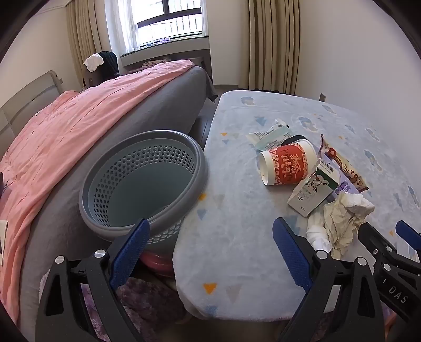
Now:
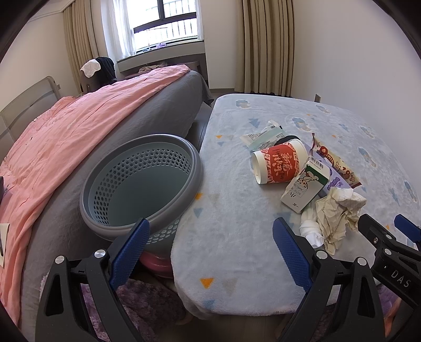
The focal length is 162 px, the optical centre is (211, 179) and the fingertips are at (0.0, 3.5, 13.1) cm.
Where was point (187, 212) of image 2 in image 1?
[190, 213]
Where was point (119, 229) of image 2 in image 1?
[119, 229]
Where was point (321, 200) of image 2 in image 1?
[329, 204]
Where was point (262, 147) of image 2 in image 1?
[269, 147]
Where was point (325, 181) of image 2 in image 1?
[335, 186]
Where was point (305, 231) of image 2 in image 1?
[312, 237]
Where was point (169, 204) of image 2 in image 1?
[172, 205]
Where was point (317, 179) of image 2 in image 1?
[326, 183]
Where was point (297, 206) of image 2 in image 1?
[304, 210]
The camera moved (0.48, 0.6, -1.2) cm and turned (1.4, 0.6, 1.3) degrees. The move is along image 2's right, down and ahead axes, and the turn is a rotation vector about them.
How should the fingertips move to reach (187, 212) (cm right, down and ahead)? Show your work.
Match in image 1: (190, 213)
Lens distortion: small
With the camera's turn undone = (190, 213) rotated by (-1.4, -0.6, -1.3) degrees = (189, 218)
Parallax in y = 218 - 212 = 6 px, too small to triangulate
Depth by eye ≈ 23.7 cm
Right of the camera = (x - centre x) × depth / focal length = (187 - 211) × 23.7 / 162 = -3.5 cm
Down from the camera = (y - centre y) × depth / focal length = (212 - 179) × 23.7 / 162 = 4.8 cm
From the fingertips = (right, down, depth) - fingertips = (-3.5, 4.8, 23.7) - (0.0, 3.5, 13.1) = (-3.5, 1.3, 10.6) cm
Would the fingertips close on that exact spot? no
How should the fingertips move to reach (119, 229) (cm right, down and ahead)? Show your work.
Match in image 1: (119, 229)
Lens distortion: too large to triangulate
Depth by eye ≈ 19.8 cm
Right of the camera ≈ -13.2 cm
Down from the camera ≈ 7.1 cm
From the fingertips = (right, down, depth) - fingertips = (-13.2, 7.1, 19.8) - (0.0, 3.5, 13.1) = (-13.2, 3.6, 6.7) cm
Would the fingertips close on that exact spot? no
